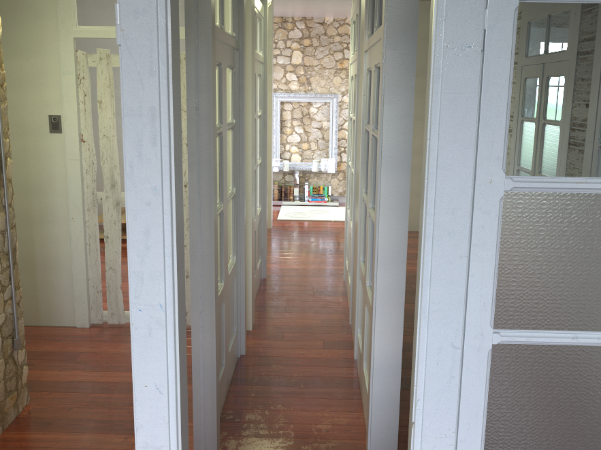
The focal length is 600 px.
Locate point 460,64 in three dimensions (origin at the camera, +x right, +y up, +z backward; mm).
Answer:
(403, 405, -1502)

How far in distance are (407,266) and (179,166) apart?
506 cm

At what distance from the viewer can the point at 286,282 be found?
232 inches

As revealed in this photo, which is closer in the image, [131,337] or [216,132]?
[131,337]

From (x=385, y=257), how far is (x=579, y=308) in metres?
1.25

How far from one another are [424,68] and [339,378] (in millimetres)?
4972

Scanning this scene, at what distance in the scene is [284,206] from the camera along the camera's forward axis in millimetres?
9609

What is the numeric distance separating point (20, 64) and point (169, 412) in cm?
349

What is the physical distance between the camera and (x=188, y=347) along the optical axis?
439 centimetres

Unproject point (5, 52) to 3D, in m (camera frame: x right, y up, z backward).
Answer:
(-2.12, 1.24, -4.30)

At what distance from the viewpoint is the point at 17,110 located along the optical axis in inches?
173

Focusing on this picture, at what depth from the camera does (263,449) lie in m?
3.17

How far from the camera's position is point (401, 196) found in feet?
9.16

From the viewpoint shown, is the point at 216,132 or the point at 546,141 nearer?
the point at 546,141

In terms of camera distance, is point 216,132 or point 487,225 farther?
point 216,132

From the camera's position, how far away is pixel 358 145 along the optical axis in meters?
4.33

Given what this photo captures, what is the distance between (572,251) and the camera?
1626mm

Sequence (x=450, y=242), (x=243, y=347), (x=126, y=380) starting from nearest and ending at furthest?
(x=450, y=242)
(x=126, y=380)
(x=243, y=347)

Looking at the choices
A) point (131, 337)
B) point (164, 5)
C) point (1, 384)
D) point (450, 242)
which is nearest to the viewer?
point (164, 5)

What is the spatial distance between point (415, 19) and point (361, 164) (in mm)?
1415

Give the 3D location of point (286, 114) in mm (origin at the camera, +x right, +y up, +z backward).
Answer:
(-234, 1817, -9847)

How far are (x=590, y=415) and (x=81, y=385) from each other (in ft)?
10.0

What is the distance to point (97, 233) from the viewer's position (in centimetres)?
461
